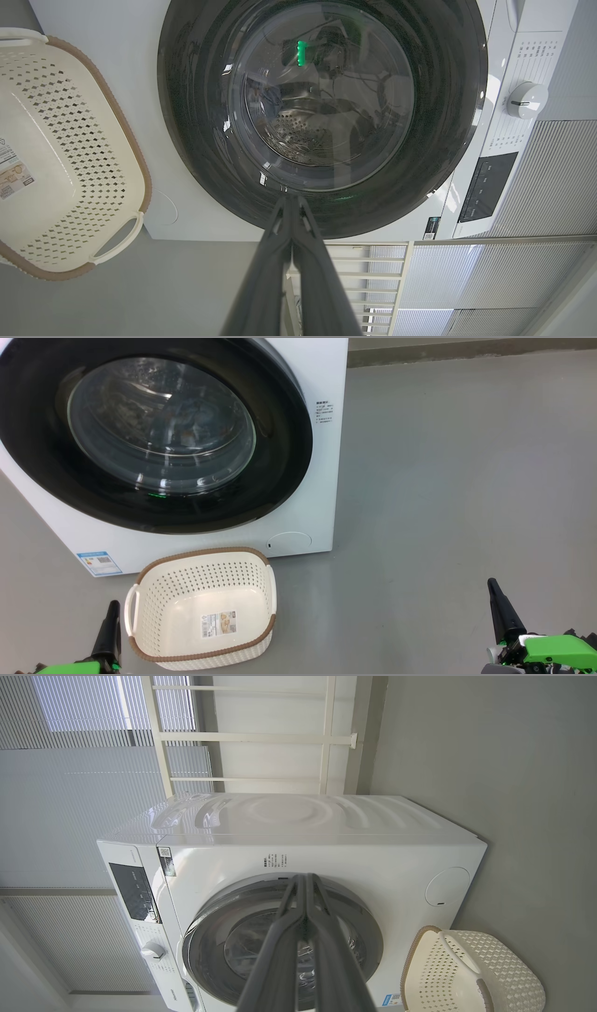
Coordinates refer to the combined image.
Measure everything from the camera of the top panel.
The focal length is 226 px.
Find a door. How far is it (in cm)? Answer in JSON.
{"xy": [196, 140], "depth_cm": 34.4}
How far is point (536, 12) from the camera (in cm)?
25.0
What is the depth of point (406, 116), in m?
0.333
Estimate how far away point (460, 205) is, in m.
0.403
